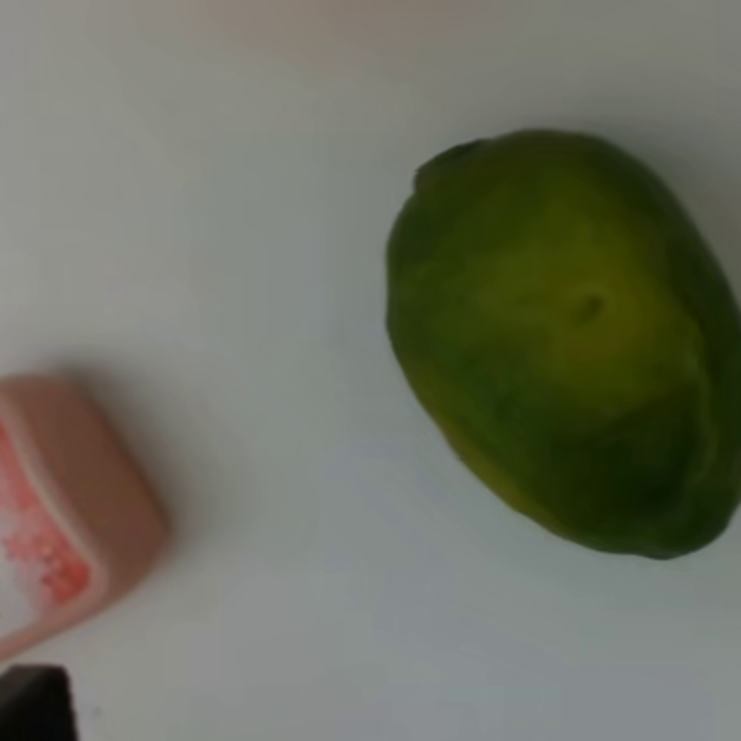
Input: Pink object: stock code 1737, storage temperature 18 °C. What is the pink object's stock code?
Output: The pink object's stock code is 1737.
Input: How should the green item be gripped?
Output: Gently, around its narrower middle.
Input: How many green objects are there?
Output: There is one green object.
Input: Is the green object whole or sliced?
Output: It looks whole.
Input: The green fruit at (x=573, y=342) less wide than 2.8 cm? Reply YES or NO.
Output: NO
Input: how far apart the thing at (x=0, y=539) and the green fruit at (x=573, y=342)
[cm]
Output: About 13.2 cm
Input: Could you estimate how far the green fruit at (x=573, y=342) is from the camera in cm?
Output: About 18.4 cm
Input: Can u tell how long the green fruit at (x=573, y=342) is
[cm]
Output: About 8.8 cm
